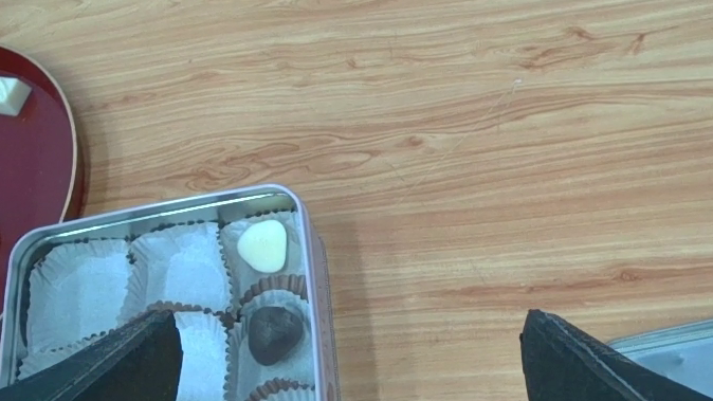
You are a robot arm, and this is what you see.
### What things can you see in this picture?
Metal tin, paper cups, white piece, dark brown piece, round red dish with a white piece, part of another metallic item, gripper jaws, wood-grain surface

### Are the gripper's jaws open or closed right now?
The gripper is open, with a wide gap between its two dark jaws.

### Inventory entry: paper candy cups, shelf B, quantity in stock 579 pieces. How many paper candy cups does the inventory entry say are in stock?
579 pieces

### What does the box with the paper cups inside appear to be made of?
It seems to be made of silvery metal, like a tin.

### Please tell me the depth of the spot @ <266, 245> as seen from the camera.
~41.6 cm

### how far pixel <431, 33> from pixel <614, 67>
~12.9 cm

